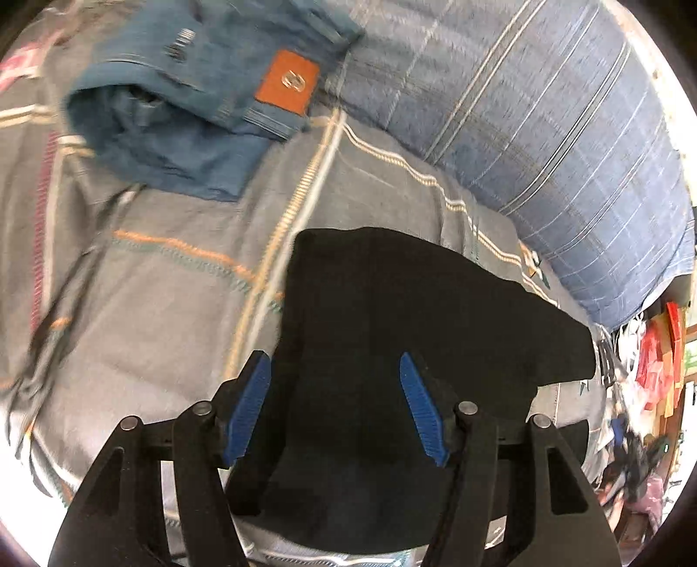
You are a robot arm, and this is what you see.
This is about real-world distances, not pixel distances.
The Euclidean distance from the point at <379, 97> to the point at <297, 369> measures 302 mm.
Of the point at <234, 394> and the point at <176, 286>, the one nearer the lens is the point at <234, 394>.
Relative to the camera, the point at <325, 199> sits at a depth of 222 mm.
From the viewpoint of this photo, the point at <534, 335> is 243 mm away.
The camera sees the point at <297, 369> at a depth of 159 mm.
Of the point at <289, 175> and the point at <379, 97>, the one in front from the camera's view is the point at <289, 175>.
